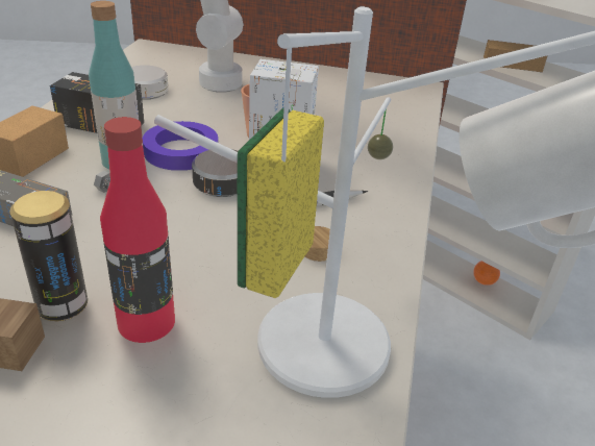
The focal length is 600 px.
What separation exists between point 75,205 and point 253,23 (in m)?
0.633

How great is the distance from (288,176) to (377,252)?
1.397 ft

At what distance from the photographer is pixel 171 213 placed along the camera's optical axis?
0.801 meters

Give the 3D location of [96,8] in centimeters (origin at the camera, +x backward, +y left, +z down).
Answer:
(-75.9, 25.5, -27.1)

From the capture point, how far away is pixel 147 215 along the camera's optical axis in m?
0.535

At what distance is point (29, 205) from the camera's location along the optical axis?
567mm

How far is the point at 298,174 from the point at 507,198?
0.152 m

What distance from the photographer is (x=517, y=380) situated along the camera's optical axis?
5.304 ft

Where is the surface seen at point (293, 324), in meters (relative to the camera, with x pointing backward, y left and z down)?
(-0.628, 0.004, 0.106)

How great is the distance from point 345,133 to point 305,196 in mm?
100

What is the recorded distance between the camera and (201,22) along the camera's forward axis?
1061 millimetres

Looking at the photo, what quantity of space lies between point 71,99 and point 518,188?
0.758 meters

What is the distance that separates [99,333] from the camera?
620mm

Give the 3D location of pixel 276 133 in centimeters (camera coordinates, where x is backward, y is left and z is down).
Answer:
(-36.6, 1.3, -5.4)

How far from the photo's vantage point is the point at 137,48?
128.5 cm

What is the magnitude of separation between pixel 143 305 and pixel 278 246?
0.854 feet

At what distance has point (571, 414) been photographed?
1.538 m

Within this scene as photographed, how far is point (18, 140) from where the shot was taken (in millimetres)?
822
